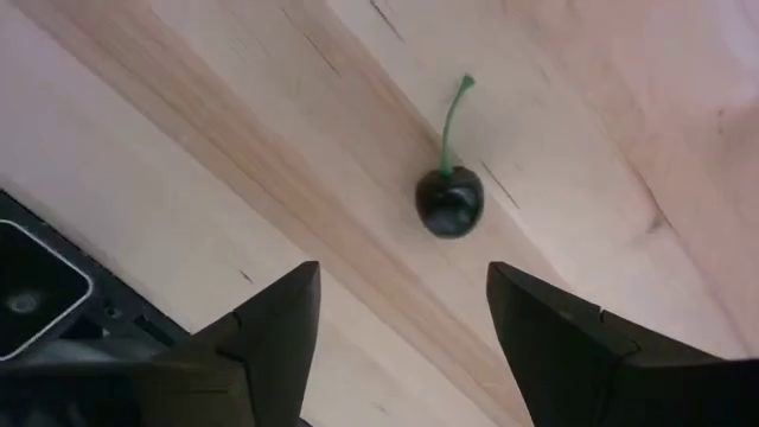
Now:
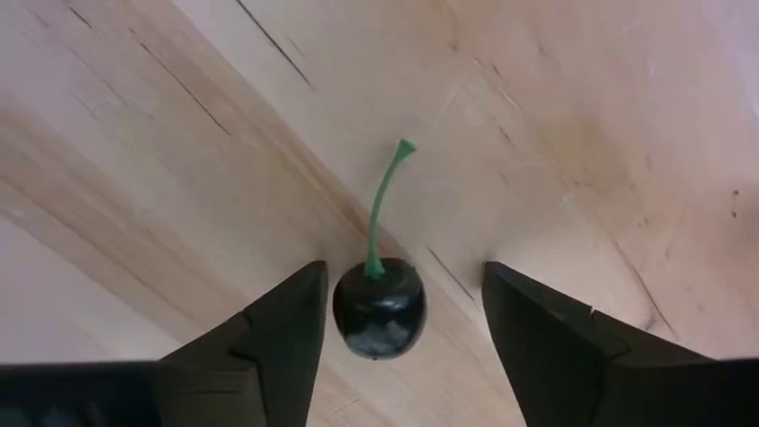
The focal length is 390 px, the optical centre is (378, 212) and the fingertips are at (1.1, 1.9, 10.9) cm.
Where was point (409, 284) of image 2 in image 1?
[473, 182]
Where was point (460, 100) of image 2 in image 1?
[509, 46]
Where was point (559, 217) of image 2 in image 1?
[583, 136]
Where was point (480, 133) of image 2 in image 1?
[524, 71]
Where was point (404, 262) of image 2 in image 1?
[466, 169]
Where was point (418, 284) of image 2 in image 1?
[479, 184]
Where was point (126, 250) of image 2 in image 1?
[259, 167]
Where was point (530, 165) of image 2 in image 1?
[562, 94]
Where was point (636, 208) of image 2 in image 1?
[641, 129]
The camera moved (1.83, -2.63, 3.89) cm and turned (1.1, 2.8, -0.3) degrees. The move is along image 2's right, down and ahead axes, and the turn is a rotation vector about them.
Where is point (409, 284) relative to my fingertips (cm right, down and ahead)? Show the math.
In image 1: (473, 182)
Lens distortion: small
Corrected for the turn = (473, 182) rotated by (-1.1, -2.8, 0.3) degrees = (453, 190)
Disparity in y = 190 − 284 = -94 px
Pixels from centre = 190 − 212 = -22 px
Depth = (focal length × move down − pixels from centre × move ahead) / disparity = (390 × (-2.63) − (-22) × 3.89) / (-94) = (-1025.7 − (-85.58)) / (-94) = -940.12 / (-94) = 10.0 cm
Right of the camera = (x − centre x) × depth / focal length = (409 − 378) × 10.0 / 390 = 0.8 cm
Down from the camera = (y − centre y) × depth / focal length = (284 − 212) × 10.0 / 390 = 1.8 cm
From the fingertips = (right, down, depth) − fingertips = (0.8, 1.8, 10.0) − (1.1, 1.9, 10.9) = (-0.3, -0.1, -0.9) cm
Between the fingers? yes
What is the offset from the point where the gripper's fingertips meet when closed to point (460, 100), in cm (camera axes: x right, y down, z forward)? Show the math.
In image 1: (509, 46)
Lens distortion: small
Corrected for the turn = (509, 46) rotated by (-1.1, -2.8, 0.3) degrees = (488, 58)
Disparity in y = 58 − 100 = -42 px
Pixels from centre = 58 − 212 = -154 px
Depth = (focal length × move down − pixels from centre × move ahead) / disparity = (390 × (-2.63) − (-154) × 3.89) / (-42) = (-1025.7 − (-599.06)) / (-42) = -426.64 / (-42) = 10.2 cm
Right of the camera = (x − centre x) × depth / focal length = (460 − 378) × 10.2 / 390 = 2.1 cm
Down from the camera = (y − centre y) × depth / focal length = (100 − 212) × 10.2 / 390 = -2.9 cm
From the fingertips = (right, down, depth) − fingertips = (2.1, -2.9, 10.2) − (1.1, 1.9, 10.9) = (1.0, -4.8, -0.7) cm
Between the fingers? no
